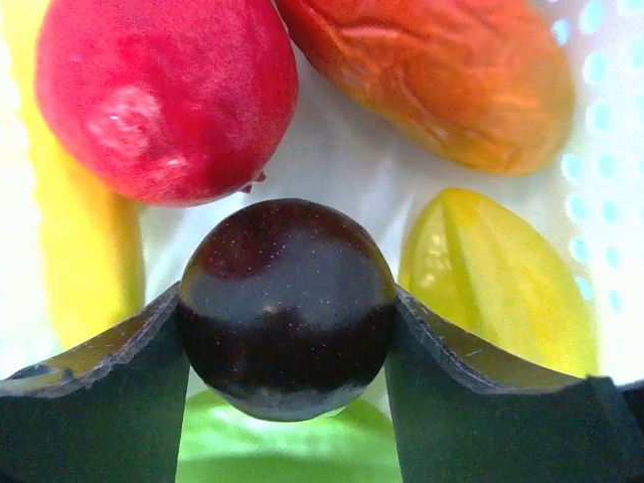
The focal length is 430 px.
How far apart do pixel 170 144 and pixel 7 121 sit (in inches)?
4.49

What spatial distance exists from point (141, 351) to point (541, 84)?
13.0cm

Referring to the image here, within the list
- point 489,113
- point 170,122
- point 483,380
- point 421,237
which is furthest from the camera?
point 421,237

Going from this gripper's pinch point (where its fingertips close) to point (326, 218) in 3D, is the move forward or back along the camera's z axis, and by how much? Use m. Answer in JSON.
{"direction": "back", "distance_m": 0.029}

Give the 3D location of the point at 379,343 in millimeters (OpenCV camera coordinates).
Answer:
(15, 27, 114)

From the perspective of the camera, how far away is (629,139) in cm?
13.3

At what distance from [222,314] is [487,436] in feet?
0.21

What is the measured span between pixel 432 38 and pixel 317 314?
0.08 meters

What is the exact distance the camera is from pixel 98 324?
13.4 centimetres

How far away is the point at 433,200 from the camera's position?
16.1cm

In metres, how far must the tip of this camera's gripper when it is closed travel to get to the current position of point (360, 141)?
0.07

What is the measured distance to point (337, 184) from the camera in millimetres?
175

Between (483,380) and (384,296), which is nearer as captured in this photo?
(483,380)

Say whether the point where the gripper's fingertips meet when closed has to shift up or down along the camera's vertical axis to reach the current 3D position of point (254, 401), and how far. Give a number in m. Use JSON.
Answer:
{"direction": "down", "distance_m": 0.022}

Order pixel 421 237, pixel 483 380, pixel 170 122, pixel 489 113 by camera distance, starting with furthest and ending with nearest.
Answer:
pixel 421 237 → pixel 489 113 → pixel 170 122 → pixel 483 380

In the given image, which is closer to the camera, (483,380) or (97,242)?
(483,380)

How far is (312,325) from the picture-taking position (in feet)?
0.34

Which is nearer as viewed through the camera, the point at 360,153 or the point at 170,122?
the point at 170,122

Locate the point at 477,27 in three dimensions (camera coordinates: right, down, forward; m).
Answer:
(0.042, -0.058, 0.119)

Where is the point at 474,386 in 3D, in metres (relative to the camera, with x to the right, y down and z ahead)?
(0.024, 0.023, 0.069)

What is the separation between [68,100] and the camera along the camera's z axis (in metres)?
0.10

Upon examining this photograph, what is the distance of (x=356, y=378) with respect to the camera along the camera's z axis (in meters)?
0.11

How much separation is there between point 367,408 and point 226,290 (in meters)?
0.10

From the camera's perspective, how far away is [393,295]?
4.81 inches

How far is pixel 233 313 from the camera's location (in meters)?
0.10

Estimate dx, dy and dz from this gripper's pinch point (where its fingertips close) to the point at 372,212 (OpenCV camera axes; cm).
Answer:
(3.2, -2.9, 2.8)

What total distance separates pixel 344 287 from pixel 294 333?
0.02 meters
